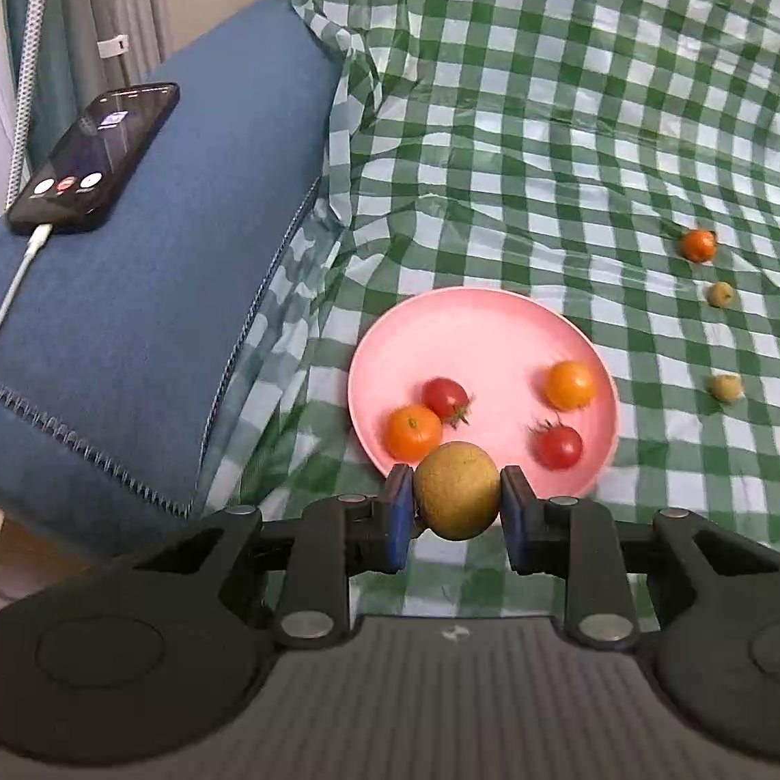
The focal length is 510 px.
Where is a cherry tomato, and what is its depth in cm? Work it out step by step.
Location: (444, 395)
Edges: (427, 381), (467, 416)
Span in pixels = √((467 - 427)² + (416 - 381)²) = 53 px
Physical span ≈ 3.6 cm
Depth = focal length · physical span / span in pixels = 510 · 3.6 / 53 = 34.6 cm
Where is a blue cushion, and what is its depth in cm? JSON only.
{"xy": [87, 416], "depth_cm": 19.0}
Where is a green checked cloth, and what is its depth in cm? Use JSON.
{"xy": [569, 84], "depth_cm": 56.9}
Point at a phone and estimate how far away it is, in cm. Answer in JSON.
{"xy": [72, 192], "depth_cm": 21.7}
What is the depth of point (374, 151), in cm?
54.1
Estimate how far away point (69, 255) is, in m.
0.21
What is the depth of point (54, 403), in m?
0.18
